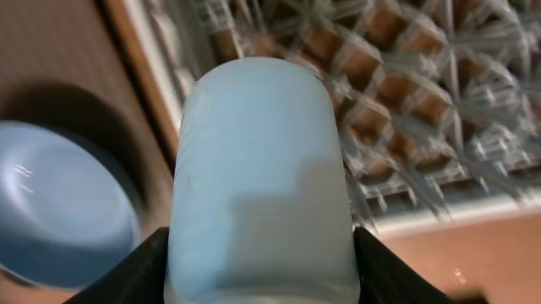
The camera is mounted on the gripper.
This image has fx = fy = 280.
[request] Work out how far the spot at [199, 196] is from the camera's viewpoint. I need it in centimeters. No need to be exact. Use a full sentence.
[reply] From the lens, the spot at [199, 196] is about 8 centimeters away.
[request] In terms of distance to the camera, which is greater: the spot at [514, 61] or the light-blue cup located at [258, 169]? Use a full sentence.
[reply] Depth comparison of the spot at [514, 61] and the light-blue cup located at [258, 169]: the farther is the spot at [514, 61].
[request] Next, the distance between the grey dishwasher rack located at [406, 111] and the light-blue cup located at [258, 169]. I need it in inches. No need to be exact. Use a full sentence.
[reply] distance from the grey dishwasher rack located at [406, 111] to the light-blue cup located at [258, 169] is roughly 8 inches
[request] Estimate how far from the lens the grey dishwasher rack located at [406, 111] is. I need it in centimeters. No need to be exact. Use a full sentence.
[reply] The camera is separated from the grey dishwasher rack located at [406, 111] by 24 centimeters.
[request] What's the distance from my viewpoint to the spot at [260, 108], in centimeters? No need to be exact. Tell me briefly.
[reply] The spot at [260, 108] is at a depth of 9 centimeters.
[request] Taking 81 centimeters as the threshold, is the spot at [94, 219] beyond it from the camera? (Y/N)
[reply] N.
